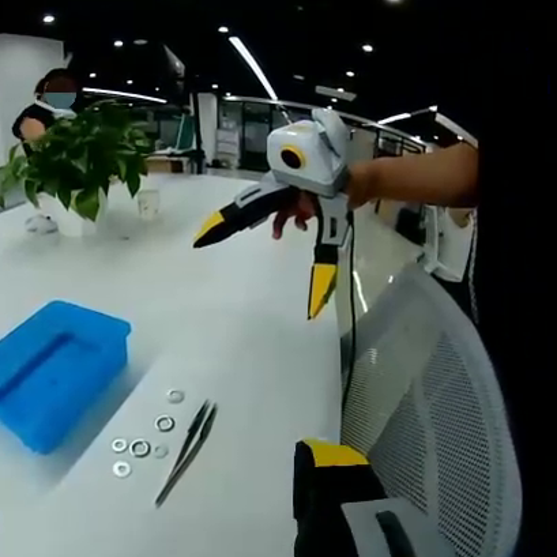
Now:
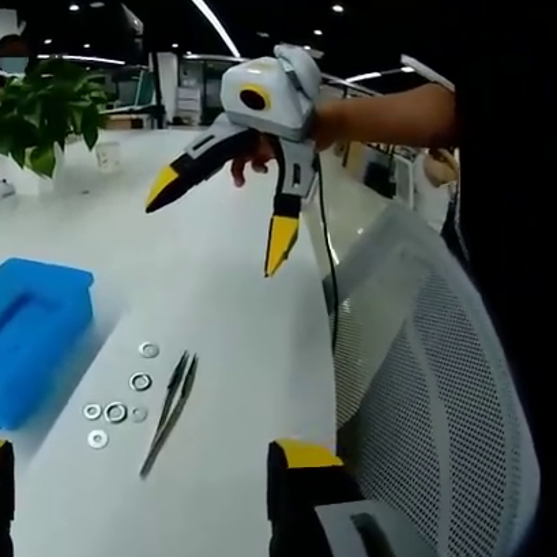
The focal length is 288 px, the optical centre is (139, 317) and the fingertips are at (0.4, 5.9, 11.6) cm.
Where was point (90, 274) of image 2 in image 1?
[128, 324]
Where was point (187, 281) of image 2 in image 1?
[217, 333]
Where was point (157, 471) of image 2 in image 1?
[171, 501]
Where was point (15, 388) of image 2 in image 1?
[52, 418]
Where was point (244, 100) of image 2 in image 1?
[284, 159]
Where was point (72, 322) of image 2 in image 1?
[108, 365]
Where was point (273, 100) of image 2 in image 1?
[307, 158]
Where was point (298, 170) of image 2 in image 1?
[335, 223]
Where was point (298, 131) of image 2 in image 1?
[331, 187]
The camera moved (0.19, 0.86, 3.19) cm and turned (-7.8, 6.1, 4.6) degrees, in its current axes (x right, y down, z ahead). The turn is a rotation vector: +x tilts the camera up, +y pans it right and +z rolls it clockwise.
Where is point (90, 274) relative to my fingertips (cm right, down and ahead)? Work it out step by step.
Match in image 1: (128, 324)
Lens distortion: small
Corrected for the turn = (128, 324) rotated by (7.8, -6.1, -4.6) degrees = (96, 287)
Parallax in y = 287 - 274 = 13 px
Pixels from centre = 287 - 317 = -30 px
Depth = (focal length * move down - pixels from centre * move ahead) / parallax = (288 * 0.86 - (-30) * 3.19) / 13 = (247.68 - (-95.7)) / 13 = 343.38 / 13 = 26.4 cm
Right of the camera = (x - centre x) * depth / focal length = (90 - 139) * 26.4 / 288 = -4.5 cm
Down from the camera = (y - centre y) * depth / focal length = (274 - 317) * 26.4 / 288 = -3.9 cm
Offset = (right, down, depth) - fingertips = (-4.5, -3.9, 26.4) - (0.4, 5.9, 11.6) = (-4.9, -9.8, 14.8) cm
Would closing now pinch that exact spot? no
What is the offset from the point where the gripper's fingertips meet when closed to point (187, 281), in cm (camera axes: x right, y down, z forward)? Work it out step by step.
Match in image 1: (217, 333)
Lens distortion: small
Corrected for the turn = (217, 333) rotated by (7.8, -6.1, -4.6) degrees = (185, 289)
Parallax in y = 289 - 281 = 8 px, too small to triangulate
Depth by eye ~ 34.6 cm
Right of the camera ~ 5.9 cm
Down from the camera ~ -4.4 cm
Offset = (right, down, depth) - fingertips = (5.9, -4.4, 34.6) - (0.4, 5.9, 11.6) = (5.5, -10.3, 23.0) cm
Would closing now pinch that exact spot? no
